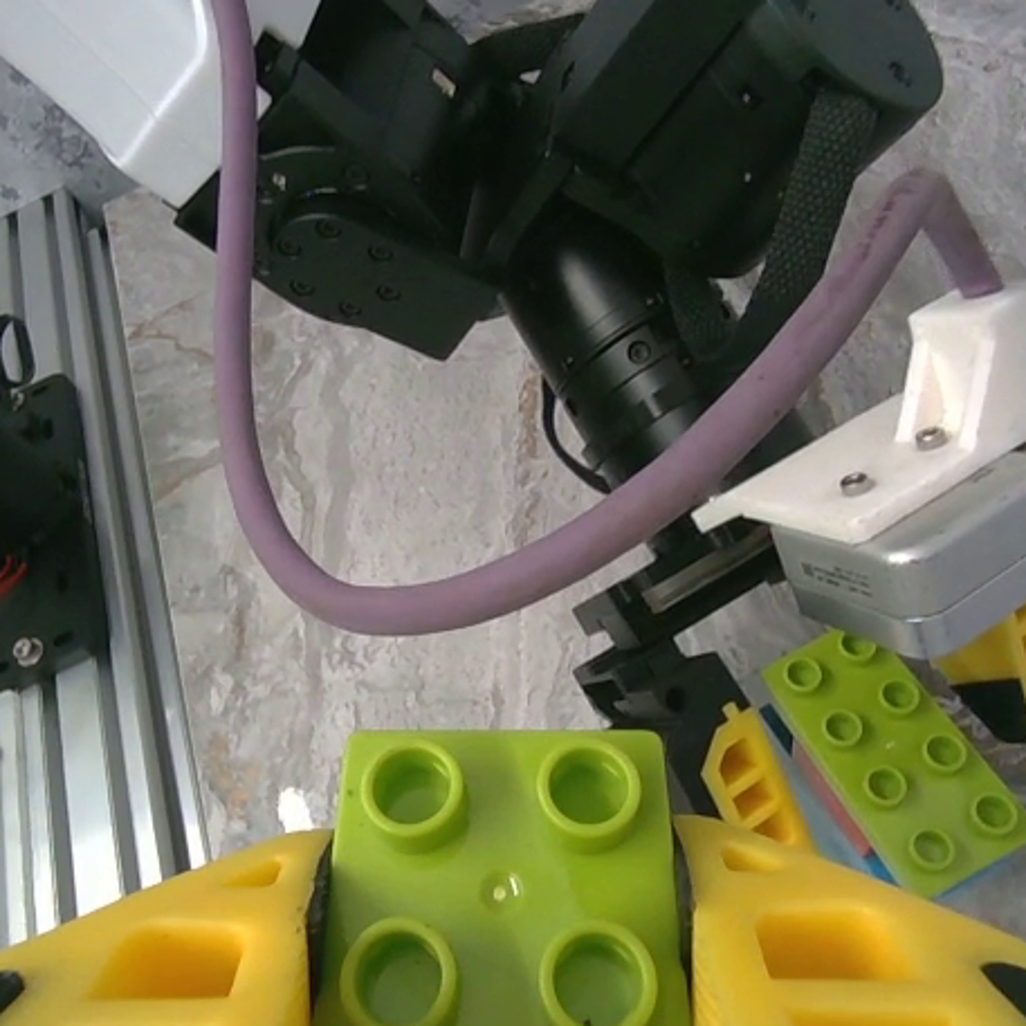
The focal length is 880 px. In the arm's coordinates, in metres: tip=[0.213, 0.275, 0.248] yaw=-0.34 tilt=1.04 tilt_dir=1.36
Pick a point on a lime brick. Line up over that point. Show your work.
Lime brick: at (497, 887)
Where the gripper would land: (497, 871)
Error right in the image ~ 0.002 m
Error up in the image ~ -0.003 m
Image right, in the arm's axes = (cos(yaw), sin(yaw)) = (cos(-0.34), sin(-0.34)) = (0.943, -0.333)
Image up, in the arm's axes = (-sin(yaw), cos(yaw)) = (0.333, 0.943)
Move = error right * image right + error up * image up = 0.002 * (0.943, -0.333) + (-0.003) * (0.333, 0.943) = (0.001, -0.003) m
Target = tip + move = (0.213, 0.275) + (0.001, -0.003) = (0.214, 0.272) m
Length of the move = sqrt(0.001**2 + (-0.003)**2) = 0.003 m
Lined up before the move (within 0.02 m)? 0.003 < 0.02, so yes
